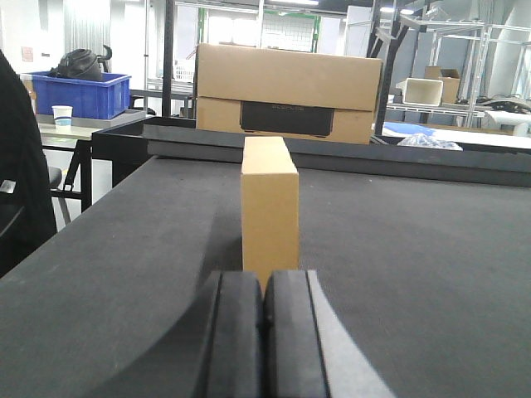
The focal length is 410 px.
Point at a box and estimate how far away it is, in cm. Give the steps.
Pixel: (270, 176)
Edges: (242, 213), (298, 212)
Apparent size = √((298 - 242)² + (213 - 212)²) = 56 px
Real size ≈ 5.0 cm
Distance = focal length × real size / apparent size = 410 × 5.0 / 56 = 36.6 cm
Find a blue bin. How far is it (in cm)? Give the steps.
Pixel: (94, 99)
Edges: (79, 117), (80, 80)
Apparent size = √((80 - 79)² + (117 - 80)²) = 37 px
Real size ≈ 15.1 cm
Distance = focal length × real size / apparent size = 410 × 15.1 / 37 = 167.3 cm
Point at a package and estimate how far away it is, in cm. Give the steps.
Pixel: (283, 93)
Edges: (195, 85), (376, 101)
Apparent size = √((376 - 195)² + (101 - 85)²) = 182 px
Real size ≈ 46.2 cm
Distance = focal length × real size / apparent size = 410 × 46.2 / 182 = 104.1 cm
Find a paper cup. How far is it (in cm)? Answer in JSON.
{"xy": [61, 111], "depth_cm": 158.2}
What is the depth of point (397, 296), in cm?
47.6
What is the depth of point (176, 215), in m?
0.675
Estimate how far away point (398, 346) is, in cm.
38.5
